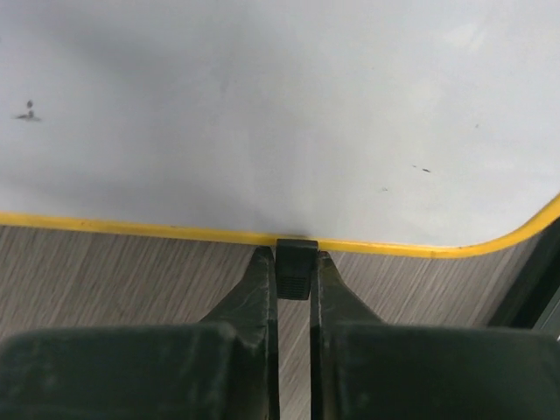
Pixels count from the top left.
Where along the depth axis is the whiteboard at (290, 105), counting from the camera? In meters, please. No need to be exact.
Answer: 0.14 meters.
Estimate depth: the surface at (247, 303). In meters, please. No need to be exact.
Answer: 0.09 meters.
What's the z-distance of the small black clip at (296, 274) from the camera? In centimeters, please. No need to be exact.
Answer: 12 centimeters.
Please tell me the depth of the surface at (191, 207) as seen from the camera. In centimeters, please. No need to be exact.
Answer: 16 centimeters.
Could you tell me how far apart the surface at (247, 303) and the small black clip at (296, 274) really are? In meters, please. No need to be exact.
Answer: 0.03 meters.
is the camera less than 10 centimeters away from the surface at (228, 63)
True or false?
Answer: False.
